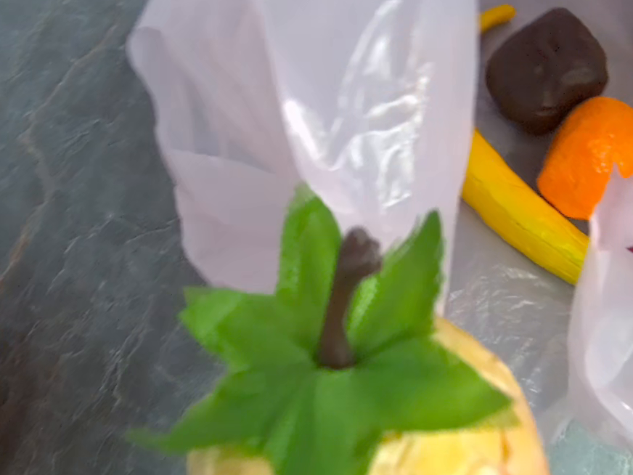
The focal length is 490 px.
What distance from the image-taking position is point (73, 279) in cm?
30.7

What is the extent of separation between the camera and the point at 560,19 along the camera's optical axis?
0.811ft

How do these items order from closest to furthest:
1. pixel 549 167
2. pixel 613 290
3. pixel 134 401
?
pixel 613 290, pixel 549 167, pixel 134 401

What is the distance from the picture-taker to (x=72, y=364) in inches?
11.50

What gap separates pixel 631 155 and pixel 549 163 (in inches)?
1.53

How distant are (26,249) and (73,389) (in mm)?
86

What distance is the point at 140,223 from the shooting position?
311mm

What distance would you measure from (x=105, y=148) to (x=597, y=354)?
0.299 metres

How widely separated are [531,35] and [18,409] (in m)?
0.334

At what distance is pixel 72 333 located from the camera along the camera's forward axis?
297 millimetres

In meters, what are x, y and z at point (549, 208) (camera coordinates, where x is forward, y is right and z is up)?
(0.242, 0.123, 0.014)

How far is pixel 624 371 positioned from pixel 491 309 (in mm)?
125

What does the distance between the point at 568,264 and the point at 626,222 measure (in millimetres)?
114

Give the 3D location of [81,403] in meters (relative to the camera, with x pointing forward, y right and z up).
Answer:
(0.285, -0.124, -0.085)

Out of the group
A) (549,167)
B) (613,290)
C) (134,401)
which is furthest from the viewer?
(134,401)

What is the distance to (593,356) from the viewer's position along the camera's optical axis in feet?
0.432

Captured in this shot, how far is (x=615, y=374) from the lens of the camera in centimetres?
13.2

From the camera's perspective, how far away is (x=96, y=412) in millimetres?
282

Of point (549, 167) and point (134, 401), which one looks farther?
point (134, 401)

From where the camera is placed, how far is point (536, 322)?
25.1 cm

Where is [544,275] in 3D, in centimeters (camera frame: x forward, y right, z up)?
(25.7, 12.8, -2.0)
